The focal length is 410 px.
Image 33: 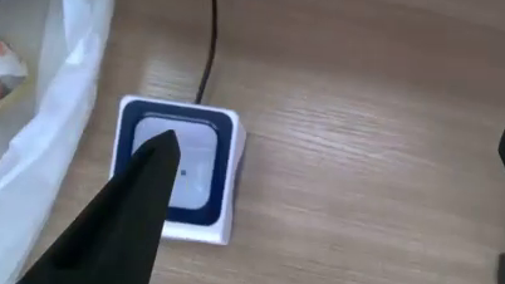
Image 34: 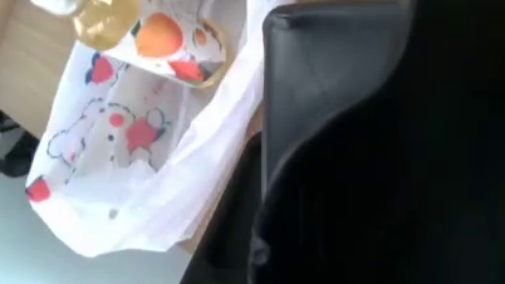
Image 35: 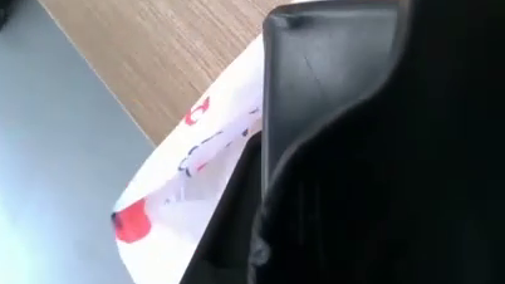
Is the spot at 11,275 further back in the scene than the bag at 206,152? yes
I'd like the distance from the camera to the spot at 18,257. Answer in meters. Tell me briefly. 1.353 m, roughly.
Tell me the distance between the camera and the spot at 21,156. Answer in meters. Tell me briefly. About 1.433 m from the camera.
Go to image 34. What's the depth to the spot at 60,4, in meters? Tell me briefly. Roughly 0.310 m from the viewpoint.
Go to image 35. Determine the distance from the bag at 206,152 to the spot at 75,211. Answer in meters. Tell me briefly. It comes to 1.216 m.
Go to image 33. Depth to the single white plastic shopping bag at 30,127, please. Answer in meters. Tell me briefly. I'd say 0.328 m.
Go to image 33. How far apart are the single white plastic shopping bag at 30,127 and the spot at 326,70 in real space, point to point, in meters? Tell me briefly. roughly 0.246 m
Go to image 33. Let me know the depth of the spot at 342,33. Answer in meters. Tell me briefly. 0.392 m or so.
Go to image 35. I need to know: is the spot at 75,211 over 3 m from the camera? no
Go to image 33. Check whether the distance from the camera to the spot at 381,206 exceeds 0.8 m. no
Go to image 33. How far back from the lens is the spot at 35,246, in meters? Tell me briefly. Its depth is about 0.359 m.
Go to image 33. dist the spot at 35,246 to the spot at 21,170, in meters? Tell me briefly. ~0.074 m
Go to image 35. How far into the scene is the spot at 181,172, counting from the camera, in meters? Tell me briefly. The camera is 0.221 m from the spot at 181,172.
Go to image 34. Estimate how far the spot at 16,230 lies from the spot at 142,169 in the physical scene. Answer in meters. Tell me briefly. The distance is about 1.772 m.
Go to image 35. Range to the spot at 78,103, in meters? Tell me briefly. Close to 1.389 m.
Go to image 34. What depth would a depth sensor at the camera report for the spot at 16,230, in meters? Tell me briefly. 1.926 m, roughly.
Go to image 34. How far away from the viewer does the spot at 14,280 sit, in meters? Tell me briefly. About 1.859 m.
